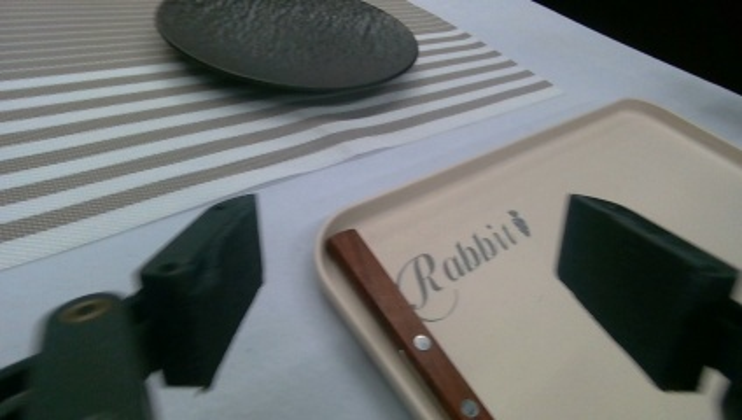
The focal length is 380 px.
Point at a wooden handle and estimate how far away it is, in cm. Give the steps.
Pixel: (387, 305)
Edges: (393, 340), (420, 321)
Span in the image = sqrt((420 - 393)**2 + (340 - 321)**2) = 33 px
Physical span ~ 1.3 cm
Depth = focal length * physical span / span in the image = 380 * 1.3 / 33 = 15.0 cm
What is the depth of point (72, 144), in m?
0.202
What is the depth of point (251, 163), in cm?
21.8
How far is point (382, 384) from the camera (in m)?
0.145
